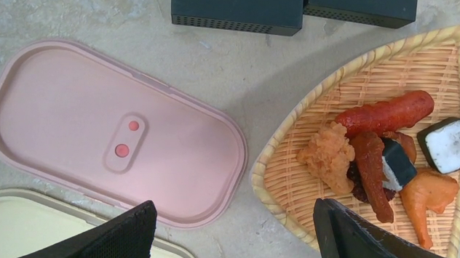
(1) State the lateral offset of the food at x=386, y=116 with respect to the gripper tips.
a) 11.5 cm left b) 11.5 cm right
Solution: b
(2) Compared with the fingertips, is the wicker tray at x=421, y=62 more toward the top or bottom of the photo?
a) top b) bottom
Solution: a
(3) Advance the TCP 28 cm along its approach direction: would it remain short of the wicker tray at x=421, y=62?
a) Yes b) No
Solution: b
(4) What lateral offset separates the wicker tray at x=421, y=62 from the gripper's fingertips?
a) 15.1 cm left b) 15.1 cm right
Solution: b
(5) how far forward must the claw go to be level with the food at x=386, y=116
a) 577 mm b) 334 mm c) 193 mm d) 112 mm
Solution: d
